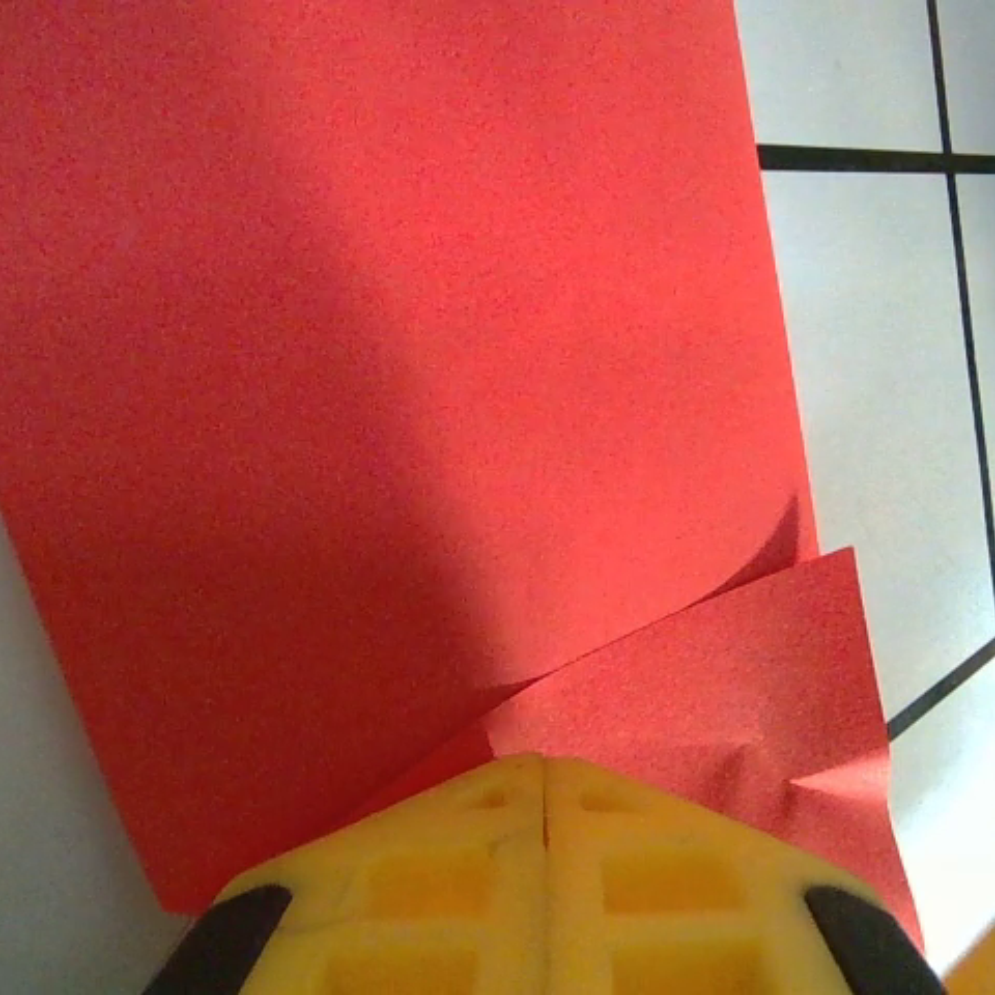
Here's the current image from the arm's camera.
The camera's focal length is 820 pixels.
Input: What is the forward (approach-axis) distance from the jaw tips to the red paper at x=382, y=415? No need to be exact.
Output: 0.01 metres
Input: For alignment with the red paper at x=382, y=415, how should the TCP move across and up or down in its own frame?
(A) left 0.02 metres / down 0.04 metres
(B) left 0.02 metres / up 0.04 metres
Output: B
